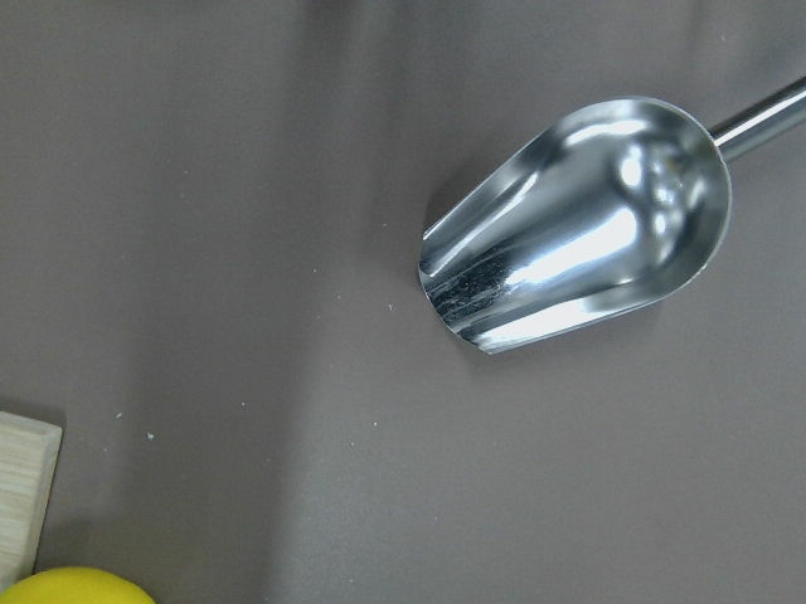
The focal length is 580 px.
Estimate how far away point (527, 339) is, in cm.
29.4
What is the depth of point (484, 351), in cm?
30.9
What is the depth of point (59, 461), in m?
0.306
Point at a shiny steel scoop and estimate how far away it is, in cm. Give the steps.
Pixel: (602, 217)
Endpoints: (587, 108), (656, 300)
Span in pixels = sqrt((656 - 587)^2 + (300 - 108)^2) = 204 px
Real span: about 9.7 cm
Depth = focal length * real span / span in pixels = 580 * 9.7 / 204 = 27.6 cm
